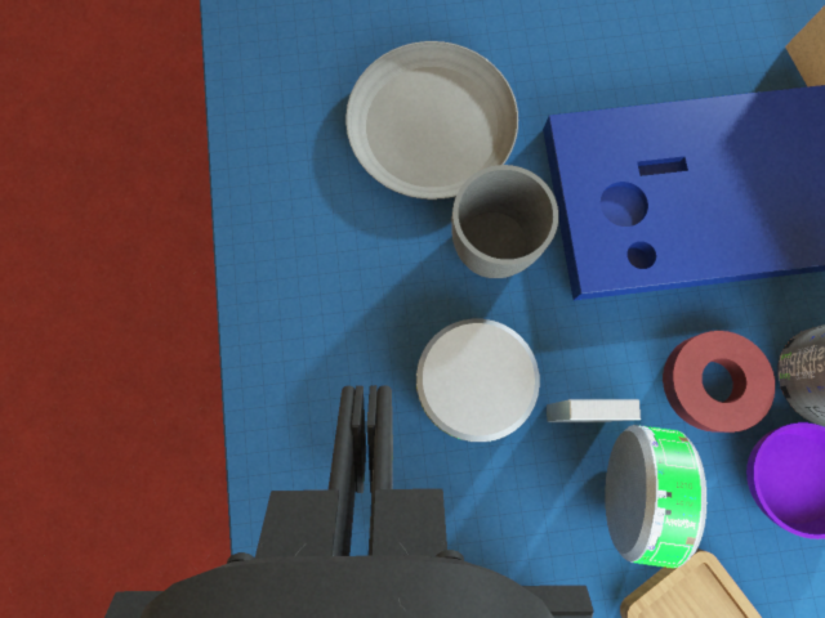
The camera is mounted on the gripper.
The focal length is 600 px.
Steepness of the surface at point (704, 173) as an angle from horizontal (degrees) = 0 deg
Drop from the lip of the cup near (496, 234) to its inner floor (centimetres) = 6.2 cm
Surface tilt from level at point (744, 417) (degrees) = 0 deg
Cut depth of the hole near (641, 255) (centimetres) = 1.6 cm
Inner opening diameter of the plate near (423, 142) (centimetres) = 13.3 cm
